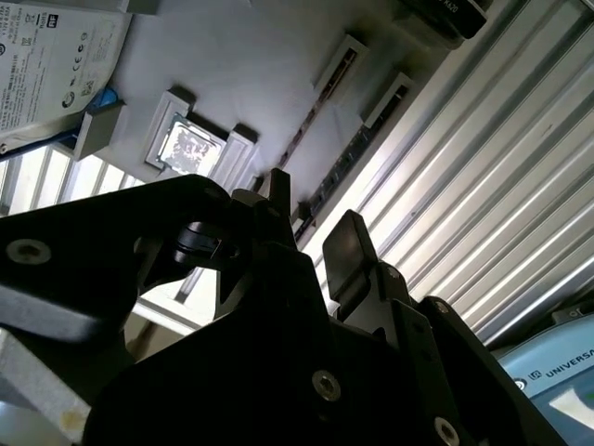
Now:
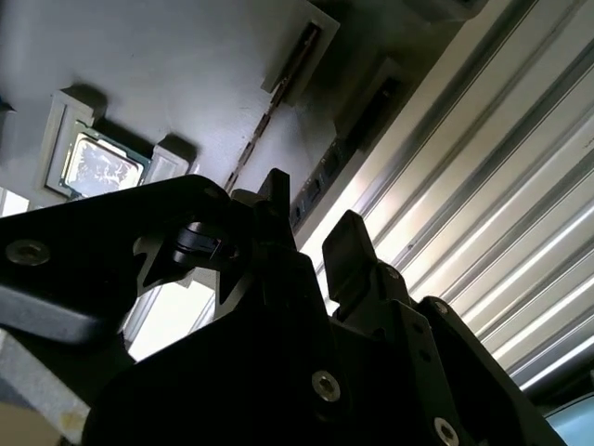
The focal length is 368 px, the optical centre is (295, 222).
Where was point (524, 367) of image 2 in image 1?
[502, 313]
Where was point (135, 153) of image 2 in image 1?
[215, 137]
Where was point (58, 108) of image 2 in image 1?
[164, 103]
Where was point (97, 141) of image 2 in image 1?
[189, 127]
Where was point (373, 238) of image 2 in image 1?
[385, 205]
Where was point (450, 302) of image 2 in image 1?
[444, 257]
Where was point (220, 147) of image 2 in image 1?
[276, 133]
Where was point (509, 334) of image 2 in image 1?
[490, 285]
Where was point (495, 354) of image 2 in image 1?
[479, 301]
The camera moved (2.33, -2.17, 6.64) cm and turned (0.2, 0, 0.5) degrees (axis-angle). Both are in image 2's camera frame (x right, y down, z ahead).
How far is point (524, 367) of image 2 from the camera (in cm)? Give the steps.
Same point in image 1: (502, 313)
Lens distortion: small
Without the rotation = (502, 313) rotated by (-0.2, 0, -0.5) degrees = (503, 313)
Shift in y = 313 - 367 = -54 px
Pixels from centre = 313 - 222 = 91 px
Depth = (focal length × move down - pixels from centre × move ahead) / shift = (368 × (-2.17) - 91 × 6.64) / (-54) = (-798.56 - 604.24) / (-54) = -1402.8 / (-54) = 26.0 cm
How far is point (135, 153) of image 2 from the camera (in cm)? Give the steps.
Same point in image 1: (215, 137)
Lens distortion: small
Without the rotation = (215, 137) rotated by (-0.2, 0, -0.5) degrees = (214, 139)
Shift in x = 214 - 135 = 79 px
Pixels from centre = 214 - 295 = -81 px
Depth = (focal length × move right - pixels from centre × move ahead) / shift = (368 × 2.33 - (-81) × 6.64) / 79 = (857.44 - (-537.84)) / 79 = 1395.28 / 79 = 17.7 cm
